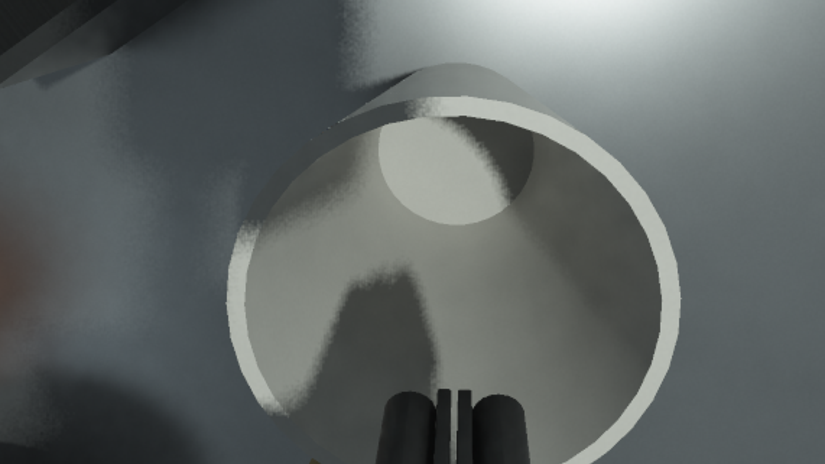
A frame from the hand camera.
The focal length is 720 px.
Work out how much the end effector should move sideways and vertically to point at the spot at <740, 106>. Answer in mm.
Right 82 mm and up 17 mm.

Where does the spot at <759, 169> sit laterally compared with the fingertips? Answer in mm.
Right 90 mm.

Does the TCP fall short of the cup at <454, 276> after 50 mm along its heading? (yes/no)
Yes.

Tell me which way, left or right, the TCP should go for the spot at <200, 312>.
Left.

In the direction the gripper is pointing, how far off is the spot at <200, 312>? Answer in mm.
Approximately 123 mm.

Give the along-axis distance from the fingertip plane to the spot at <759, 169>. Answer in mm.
Approximately 125 mm.

